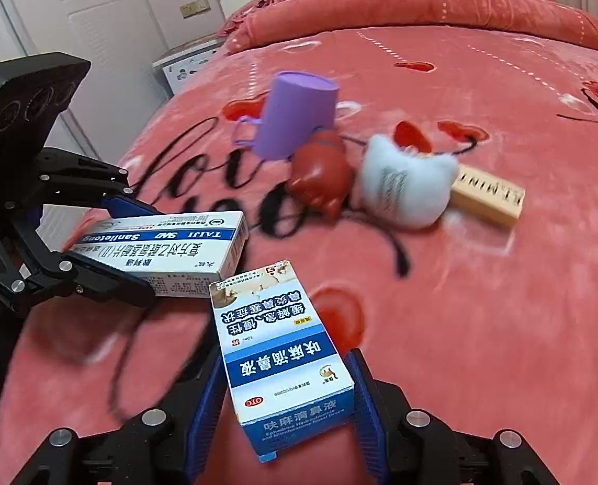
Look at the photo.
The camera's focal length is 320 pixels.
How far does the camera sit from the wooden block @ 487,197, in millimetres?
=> 159mm
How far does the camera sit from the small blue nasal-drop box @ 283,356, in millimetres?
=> 99mm
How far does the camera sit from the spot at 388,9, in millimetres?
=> 600mm
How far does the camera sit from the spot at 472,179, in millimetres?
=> 172mm
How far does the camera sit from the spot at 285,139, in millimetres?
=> 254mm
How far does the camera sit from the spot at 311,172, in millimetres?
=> 190mm
